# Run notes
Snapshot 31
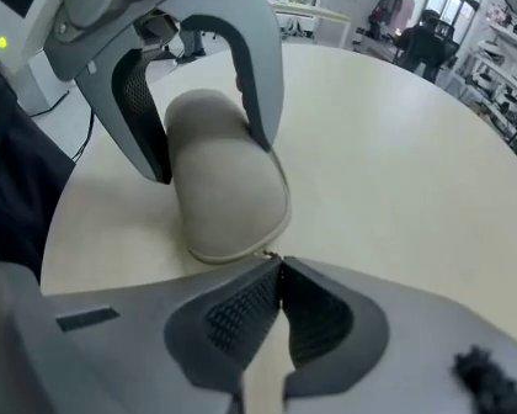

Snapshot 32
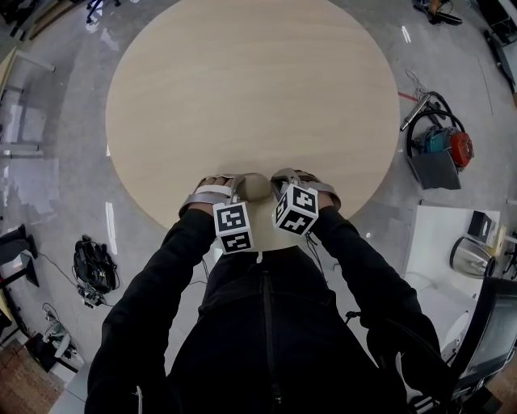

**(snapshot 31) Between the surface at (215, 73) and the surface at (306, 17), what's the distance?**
The direct distance between the surface at (215, 73) and the surface at (306, 17) works out to 460.1 centimeters.

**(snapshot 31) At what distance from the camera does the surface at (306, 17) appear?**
The estimated depth of the surface at (306, 17) from the camera is 262.0 centimeters.

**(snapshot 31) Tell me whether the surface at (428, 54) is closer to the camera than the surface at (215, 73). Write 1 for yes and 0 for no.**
0

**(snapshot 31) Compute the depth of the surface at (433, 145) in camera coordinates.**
Relative to the camera, the surface at (433, 145) sits at a depth of 21.0 centimeters.

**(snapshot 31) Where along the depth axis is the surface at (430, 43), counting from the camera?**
Looking through the camera, the surface at (430, 43) is about 87.8 centimeters away.

